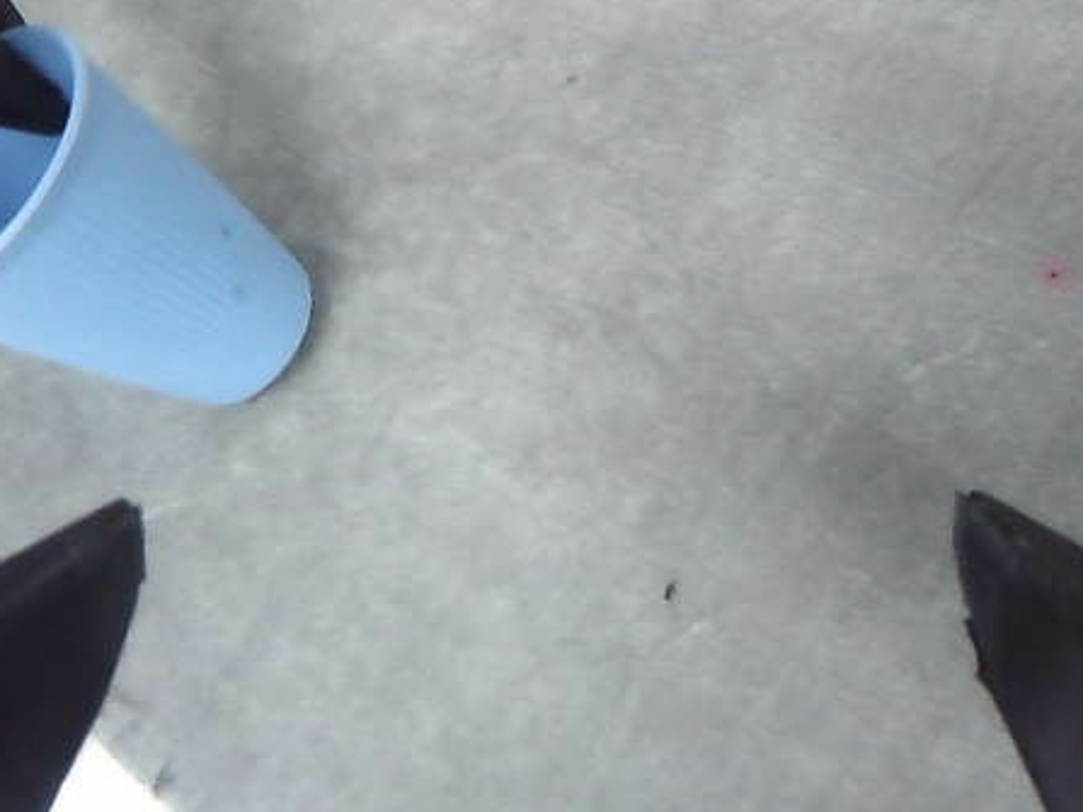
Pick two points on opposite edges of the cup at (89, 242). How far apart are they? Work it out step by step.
Actual size ≈ 6.5 cm
Opposite edges: (55, 359), (131, 106)
Size in pixels = √((131 − 55)² + (359 − 106)²) = 264 px
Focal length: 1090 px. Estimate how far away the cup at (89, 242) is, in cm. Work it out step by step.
Depth = focal length × actual size ÷ size in pixels = 1090 × 6.5 ÷ 264 = 26.8 cm
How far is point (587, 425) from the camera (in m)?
0.32
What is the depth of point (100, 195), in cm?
24.6
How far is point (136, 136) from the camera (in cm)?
26.0
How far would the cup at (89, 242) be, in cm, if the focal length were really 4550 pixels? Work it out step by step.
Depth = focal length × actual size ÷ size in pixels = 4550 × 6.5 ÷ 264 = 112.0 cm
